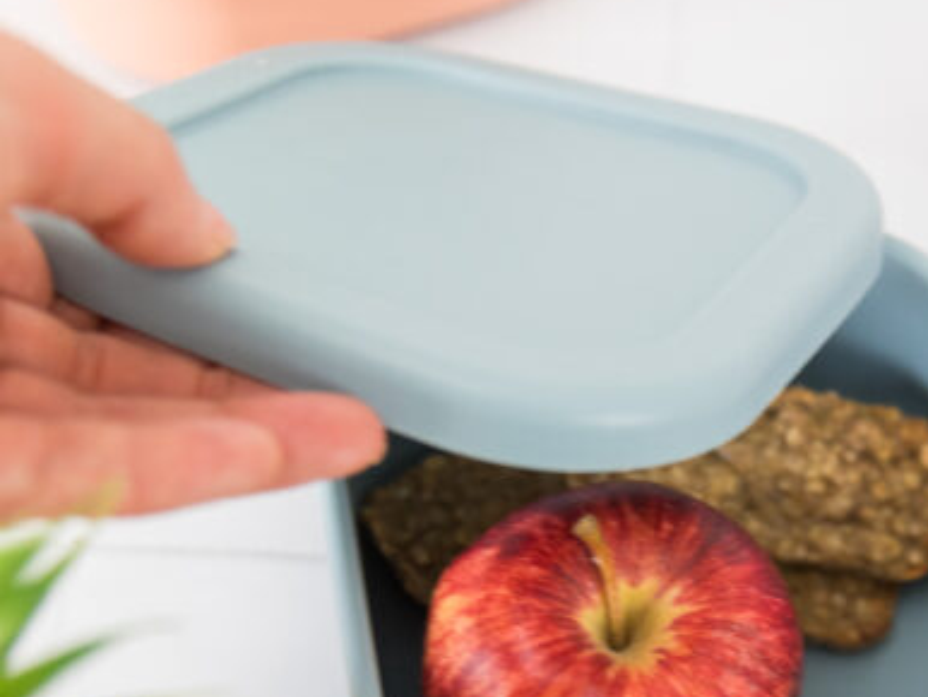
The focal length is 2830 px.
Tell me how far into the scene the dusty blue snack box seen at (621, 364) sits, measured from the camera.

Its depth is about 488 millimeters.

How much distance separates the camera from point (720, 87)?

Around 695 millimeters.

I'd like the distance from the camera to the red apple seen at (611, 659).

Its depth is about 508 millimeters.

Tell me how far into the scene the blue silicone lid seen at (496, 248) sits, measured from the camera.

Roughly 512 millimeters from the viewpoint.

